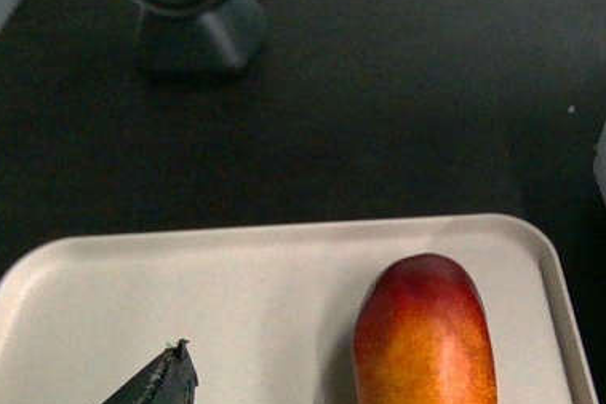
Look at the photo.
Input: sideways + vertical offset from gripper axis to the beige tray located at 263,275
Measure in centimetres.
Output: 7.8 cm to the left; 14.2 cm down
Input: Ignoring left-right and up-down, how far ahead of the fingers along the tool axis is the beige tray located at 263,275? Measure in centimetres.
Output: Approx. 21.2 cm
